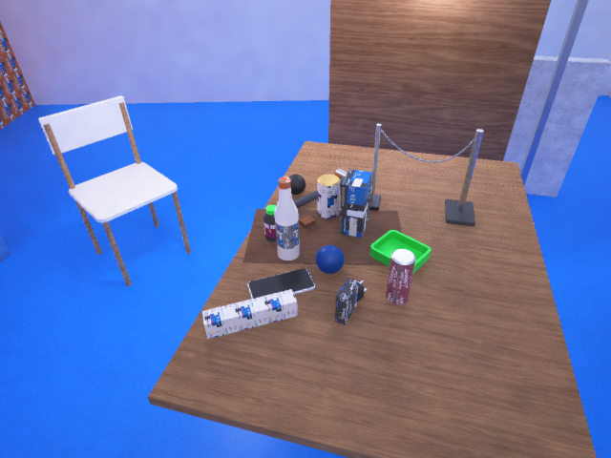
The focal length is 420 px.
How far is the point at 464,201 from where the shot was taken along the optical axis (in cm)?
123.3

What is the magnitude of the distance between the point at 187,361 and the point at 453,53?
5.361 feet

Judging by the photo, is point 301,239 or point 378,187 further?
point 378,187

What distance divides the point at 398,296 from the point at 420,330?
89 mm

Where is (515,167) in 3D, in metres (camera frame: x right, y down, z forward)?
(0.748, -0.220, 1.493)

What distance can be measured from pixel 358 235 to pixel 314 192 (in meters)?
0.237

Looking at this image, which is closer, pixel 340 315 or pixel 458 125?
pixel 340 315

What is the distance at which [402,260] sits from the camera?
90.8 centimetres

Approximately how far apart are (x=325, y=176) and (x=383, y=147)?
1.003 metres

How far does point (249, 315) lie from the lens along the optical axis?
913 mm

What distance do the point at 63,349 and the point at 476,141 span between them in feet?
6.461

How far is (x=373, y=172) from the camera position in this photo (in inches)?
49.18

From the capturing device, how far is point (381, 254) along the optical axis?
109.1 centimetres

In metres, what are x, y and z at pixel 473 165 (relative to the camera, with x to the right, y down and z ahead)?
(0.465, -0.176, 1.159)

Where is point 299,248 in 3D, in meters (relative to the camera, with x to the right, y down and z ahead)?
(-0.017, 0.053, 1.126)

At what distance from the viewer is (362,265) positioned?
1.096 metres

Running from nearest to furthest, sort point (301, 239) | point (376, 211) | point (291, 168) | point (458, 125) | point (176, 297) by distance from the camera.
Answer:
point (301, 239)
point (376, 211)
point (291, 168)
point (458, 125)
point (176, 297)

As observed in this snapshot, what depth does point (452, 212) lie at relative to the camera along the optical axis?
1.255 metres

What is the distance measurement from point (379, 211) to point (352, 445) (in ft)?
2.373

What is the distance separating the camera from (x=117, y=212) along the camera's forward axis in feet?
6.711

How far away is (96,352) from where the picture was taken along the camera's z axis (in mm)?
1942

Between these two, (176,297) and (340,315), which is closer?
(340,315)

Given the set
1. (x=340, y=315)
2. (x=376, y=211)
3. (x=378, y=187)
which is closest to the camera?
(x=340, y=315)
